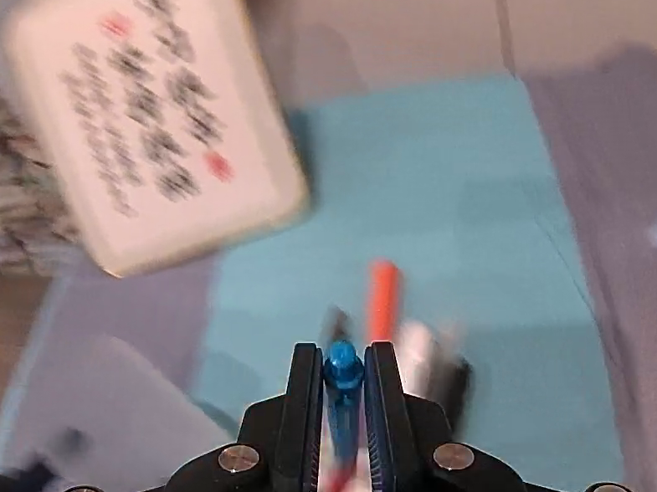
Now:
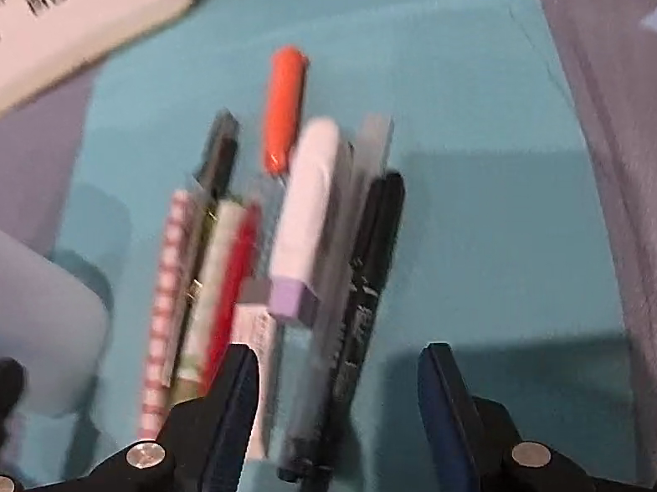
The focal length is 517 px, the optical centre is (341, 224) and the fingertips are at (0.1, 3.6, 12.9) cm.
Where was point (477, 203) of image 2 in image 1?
[523, 384]
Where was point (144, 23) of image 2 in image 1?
[259, 219]
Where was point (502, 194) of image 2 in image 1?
[541, 379]
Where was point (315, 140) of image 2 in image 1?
[412, 337]
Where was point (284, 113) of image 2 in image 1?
[382, 311]
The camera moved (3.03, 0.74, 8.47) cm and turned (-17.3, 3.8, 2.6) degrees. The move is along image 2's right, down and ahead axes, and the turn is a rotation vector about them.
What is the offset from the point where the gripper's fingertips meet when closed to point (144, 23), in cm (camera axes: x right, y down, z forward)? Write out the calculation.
Same point in image 1: (259, 219)
Lens distortion: too large to triangulate
Estimated depth ≈ 27.7 cm
Right of the camera ≈ -11.8 cm
Down from the camera ≈ -12.1 cm
From the fingertips = (right, down, depth) − fingertips = (-11.8, -12.1, 27.7) − (0.1, 3.6, 12.9) = (-11.9, -15.7, 14.8) cm
Between the fingers? no
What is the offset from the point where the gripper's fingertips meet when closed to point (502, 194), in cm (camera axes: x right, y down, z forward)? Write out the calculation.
Same point in image 1: (541, 379)
Lens distortion: too large to triangulate
Estimated depth ≈ 18.5 cm
Right of the camera ≈ 6.0 cm
Down from the camera ≈ -1.1 cm
From the fingertips = (right, down, depth) − fingertips = (6.0, -1.1, 18.5) − (0.1, 3.6, 12.9) = (5.9, -4.7, 5.6) cm
Between the fingers? no
